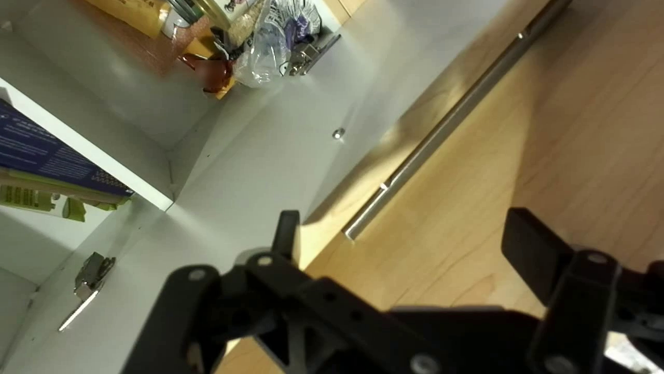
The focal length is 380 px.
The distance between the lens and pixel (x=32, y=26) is 54 cm.
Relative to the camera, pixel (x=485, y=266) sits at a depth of 17 cm.
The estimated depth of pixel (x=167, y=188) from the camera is 48 cm.
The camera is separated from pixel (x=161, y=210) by 46 cm.
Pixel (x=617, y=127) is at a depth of 17 cm.
